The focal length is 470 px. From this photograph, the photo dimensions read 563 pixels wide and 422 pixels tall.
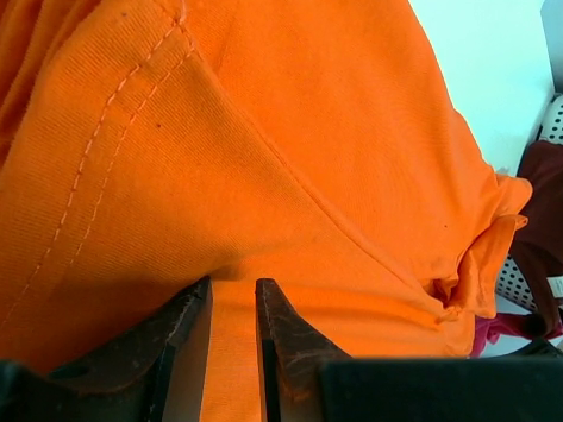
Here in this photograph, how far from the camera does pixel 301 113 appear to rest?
0.170 metres

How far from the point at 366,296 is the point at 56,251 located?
19.3 centimetres

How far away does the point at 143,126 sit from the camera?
0.349 ft

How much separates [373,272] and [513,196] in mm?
315

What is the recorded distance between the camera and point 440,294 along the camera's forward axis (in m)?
0.411

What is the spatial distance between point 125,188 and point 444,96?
205 millimetres

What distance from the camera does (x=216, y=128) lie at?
0.127 metres

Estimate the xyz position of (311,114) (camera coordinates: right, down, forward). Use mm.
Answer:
(11, -35, 175)

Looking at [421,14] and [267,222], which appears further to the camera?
[421,14]

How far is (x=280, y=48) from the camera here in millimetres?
151

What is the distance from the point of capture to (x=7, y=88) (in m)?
0.090

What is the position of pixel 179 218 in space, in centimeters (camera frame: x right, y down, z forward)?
(-2.7, 0.2, 12.2)

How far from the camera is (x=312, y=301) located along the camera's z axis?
214 millimetres

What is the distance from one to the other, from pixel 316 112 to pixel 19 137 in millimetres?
114

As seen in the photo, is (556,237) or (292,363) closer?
(292,363)

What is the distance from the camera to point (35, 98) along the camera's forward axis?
85mm

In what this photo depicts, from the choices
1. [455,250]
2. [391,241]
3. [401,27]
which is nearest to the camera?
[401,27]

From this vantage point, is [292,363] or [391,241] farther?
[391,241]

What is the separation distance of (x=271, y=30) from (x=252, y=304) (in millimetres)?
94

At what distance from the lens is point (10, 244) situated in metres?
0.088

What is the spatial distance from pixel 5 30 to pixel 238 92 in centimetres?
6.6

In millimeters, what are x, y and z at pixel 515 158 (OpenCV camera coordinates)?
(287, -64, 598)

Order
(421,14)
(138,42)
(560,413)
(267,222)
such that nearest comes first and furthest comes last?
(560,413), (138,42), (267,222), (421,14)
